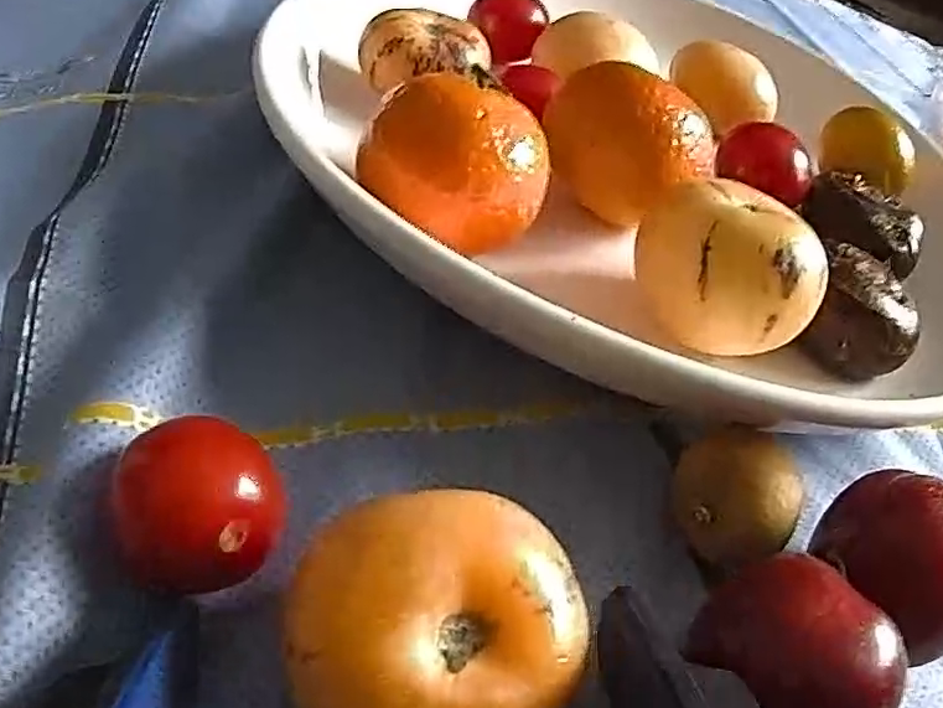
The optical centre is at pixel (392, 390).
<question>Express the location of the mandarin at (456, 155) relative to the camera as a 3D vector in cm, with the axes being x right, y down, z forward.</question>
<answer>1.2, -5.4, 15.9</answer>
